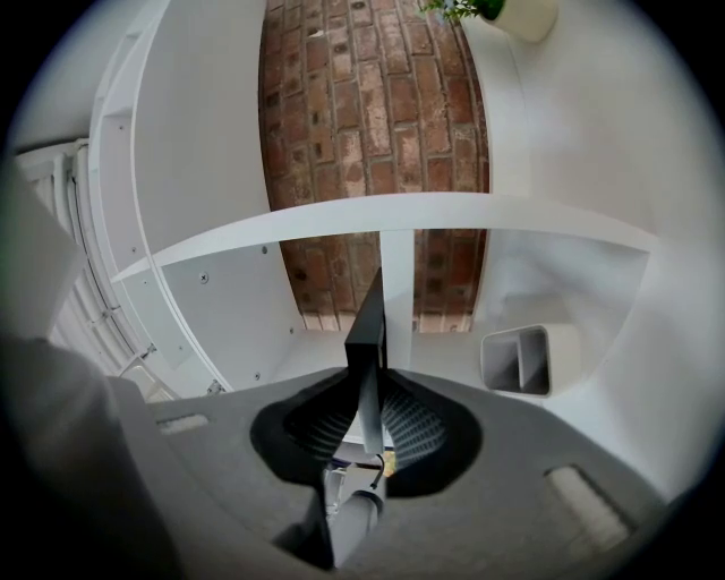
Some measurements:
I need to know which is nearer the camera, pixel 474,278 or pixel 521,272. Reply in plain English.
When pixel 474,278 and pixel 521,272 are compared by distance to the camera, the closer is pixel 521,272.

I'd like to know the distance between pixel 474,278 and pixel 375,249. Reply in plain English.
The vector from pixel 474,278 to pixel 375,249 has a length of 26.4 centimeters.

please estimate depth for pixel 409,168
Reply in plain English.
The distance between the lens and pixel 409,168 is 31.2 centimeters.

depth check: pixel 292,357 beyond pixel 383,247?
yes

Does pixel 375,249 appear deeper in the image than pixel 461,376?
yes

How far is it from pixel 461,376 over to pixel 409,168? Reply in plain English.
Measured point to point, pixel 461,376 and pixel 409,168 are 42.7 centimeters apart.

